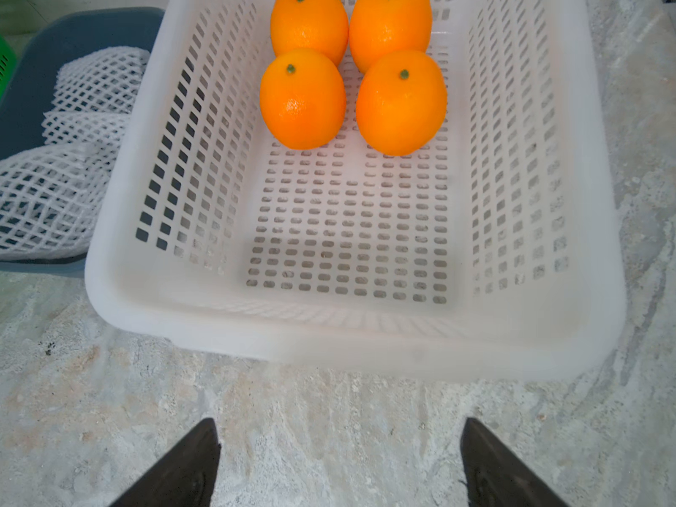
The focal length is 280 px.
Relative to the hand, does the bare orange at 301,83 fall on the left or right?
Options: left | right
Answer:
left
How much should the hand move in the plane normal to the approach direction to point right at the blue bin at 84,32?
Options: right by 10.0 in, down by 6.2 in | left by 10.0 in, down by 6.2 in | left by 10.0 in, up by 6.2 in | right by 10.0 in, up by 6.2 in
Answer:
left by 10.0 in, up by 6.2 in
Lateral offset, tool tip to the white basket at 439,263?
Options: left by 3.4 in | right by 3.4 in
Answer:
right by 3.4 in
From the fingertips, how far forward (along the gripper axis) is the bare orange at 301,83?
Options: 8.0 in | 11.9 in | 17.5 in
Answer:
8.0 in
